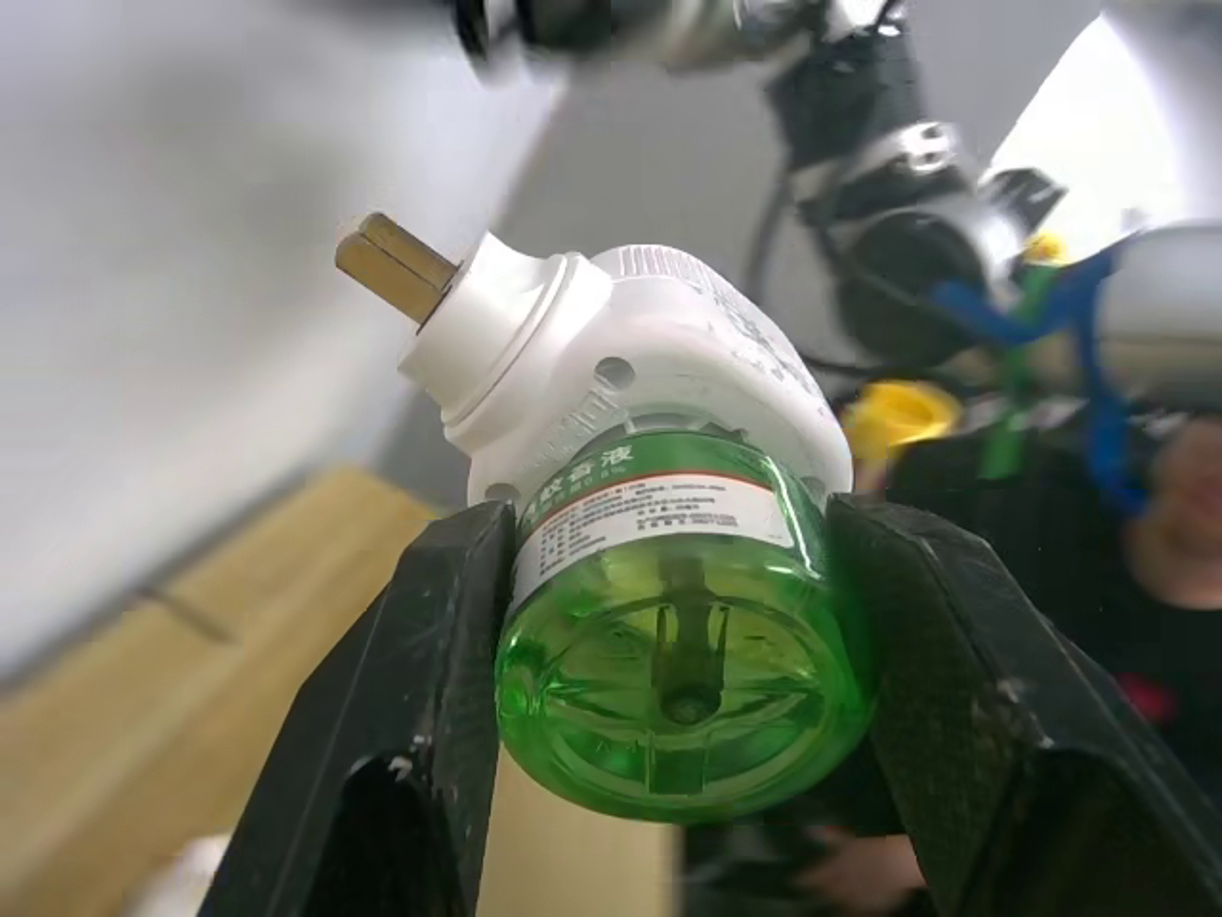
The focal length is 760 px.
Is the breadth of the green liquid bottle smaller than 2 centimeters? no
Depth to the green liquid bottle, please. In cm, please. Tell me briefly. About 7.9 centimeters from the camera.
